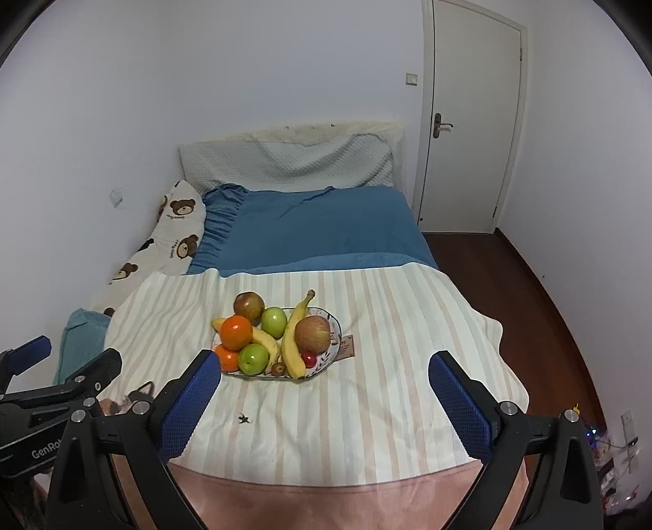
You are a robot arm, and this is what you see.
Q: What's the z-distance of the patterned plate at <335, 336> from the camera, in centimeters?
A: It's roughly 45.6cm from the lens.
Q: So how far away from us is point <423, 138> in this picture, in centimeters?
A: I'd estimate 152.7cm.
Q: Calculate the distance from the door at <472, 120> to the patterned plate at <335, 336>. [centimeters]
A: I get 180.0cm.
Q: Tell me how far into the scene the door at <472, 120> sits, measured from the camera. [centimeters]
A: The depth is 139.7cm.
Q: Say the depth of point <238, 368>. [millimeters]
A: Depth: 432mm.
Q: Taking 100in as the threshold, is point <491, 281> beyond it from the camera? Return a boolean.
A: false
